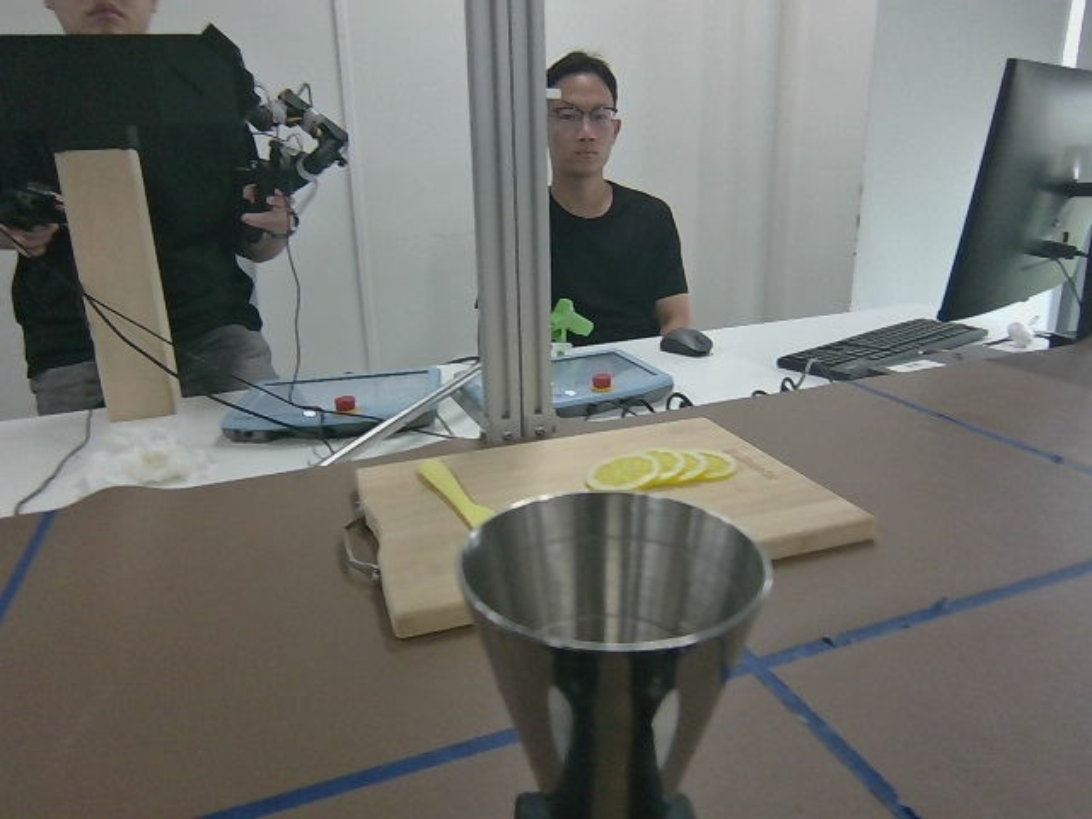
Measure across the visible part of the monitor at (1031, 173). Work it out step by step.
True size ≈ 33.1 cm
Edges: (1015, 303), (1045, 64)
Size in the image = √((1045 − 1015)² + (303 − 64)²) = 241 px
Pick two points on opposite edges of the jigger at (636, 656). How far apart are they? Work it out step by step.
True size ≈ 3.9 cm
Edges: (488, 656), (737, 656)
Size in the image = 737 − 488 = 249 px
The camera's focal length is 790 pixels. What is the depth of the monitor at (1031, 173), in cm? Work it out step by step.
Distance from the camera = focal length × true size / size in the image = 790 × 33.1 / 241 = 108.5 cm
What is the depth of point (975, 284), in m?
1.032
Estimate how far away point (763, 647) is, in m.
0.438
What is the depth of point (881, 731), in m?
0.373
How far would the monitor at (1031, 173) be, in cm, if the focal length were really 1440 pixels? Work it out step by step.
Distance from the camera = focal length × true size / size in the image = 1440 × 33.1 / 241 = 197.8 cm
